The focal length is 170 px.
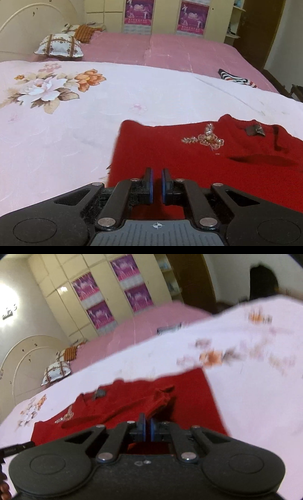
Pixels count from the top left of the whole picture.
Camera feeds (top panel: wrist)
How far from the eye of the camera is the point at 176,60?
1060mm

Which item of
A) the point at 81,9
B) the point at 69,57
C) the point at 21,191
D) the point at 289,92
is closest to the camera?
the point at 21,191

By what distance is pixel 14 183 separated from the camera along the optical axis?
15.5cm

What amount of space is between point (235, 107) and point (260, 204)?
0.296 m

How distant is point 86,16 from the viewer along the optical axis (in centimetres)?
203.1

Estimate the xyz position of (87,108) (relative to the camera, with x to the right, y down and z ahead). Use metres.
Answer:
(-0.107, -0.024, 0.275)

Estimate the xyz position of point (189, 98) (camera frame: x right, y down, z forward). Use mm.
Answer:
(73, -46, 326)

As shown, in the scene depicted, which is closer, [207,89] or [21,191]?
[21,191]

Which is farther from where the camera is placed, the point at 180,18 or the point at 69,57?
the point at 180,18

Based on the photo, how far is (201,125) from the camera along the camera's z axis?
26.2 centimetres

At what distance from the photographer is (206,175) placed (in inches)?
6.87

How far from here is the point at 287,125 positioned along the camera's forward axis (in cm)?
30.3

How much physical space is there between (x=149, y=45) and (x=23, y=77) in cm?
120.0

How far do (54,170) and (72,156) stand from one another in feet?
0.101

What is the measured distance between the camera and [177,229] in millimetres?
55

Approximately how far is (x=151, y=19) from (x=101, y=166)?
7.813ft

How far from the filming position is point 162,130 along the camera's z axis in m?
0.242
